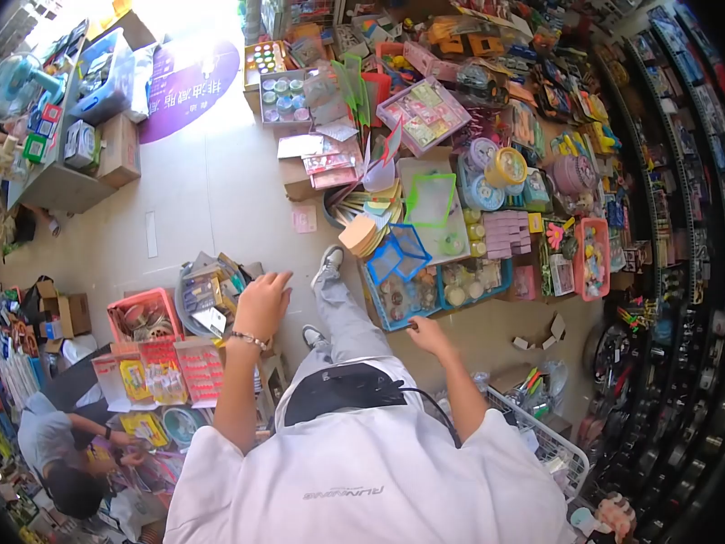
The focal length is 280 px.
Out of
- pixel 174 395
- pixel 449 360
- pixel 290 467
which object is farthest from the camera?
pixel 174 395

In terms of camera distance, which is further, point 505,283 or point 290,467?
point 505,283

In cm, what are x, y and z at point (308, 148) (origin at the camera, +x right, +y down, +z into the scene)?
(-22.8, -52.6, 109.6)

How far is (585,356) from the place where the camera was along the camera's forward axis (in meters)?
1.826

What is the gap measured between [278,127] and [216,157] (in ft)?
1.561

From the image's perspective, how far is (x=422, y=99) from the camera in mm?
844

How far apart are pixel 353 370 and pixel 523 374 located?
172.9 cm

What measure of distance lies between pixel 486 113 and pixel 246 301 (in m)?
1.186

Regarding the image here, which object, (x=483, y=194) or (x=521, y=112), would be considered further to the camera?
(x=521, y=112)

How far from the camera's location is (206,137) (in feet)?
4.168

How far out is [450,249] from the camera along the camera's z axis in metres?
1.080

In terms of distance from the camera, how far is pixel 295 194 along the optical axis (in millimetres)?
1379

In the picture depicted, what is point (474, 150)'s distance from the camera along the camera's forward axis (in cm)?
90.1

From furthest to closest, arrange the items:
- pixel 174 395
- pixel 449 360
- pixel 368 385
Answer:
pixel 174 395 > pixel 449 360 > pixel 368 385

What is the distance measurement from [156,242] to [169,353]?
740 millimetres

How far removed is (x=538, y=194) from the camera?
1048 millimetres

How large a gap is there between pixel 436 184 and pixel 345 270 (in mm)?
642

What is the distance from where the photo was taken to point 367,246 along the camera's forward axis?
3.431 feet

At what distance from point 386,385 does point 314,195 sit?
1.122 metres

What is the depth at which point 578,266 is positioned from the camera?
3.870 ft

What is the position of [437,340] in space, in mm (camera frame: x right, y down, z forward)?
(180, 164, 640)

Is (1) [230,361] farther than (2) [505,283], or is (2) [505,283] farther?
(2) [505,283]

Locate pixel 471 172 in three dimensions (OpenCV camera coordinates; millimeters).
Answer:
(434, -389, 999)
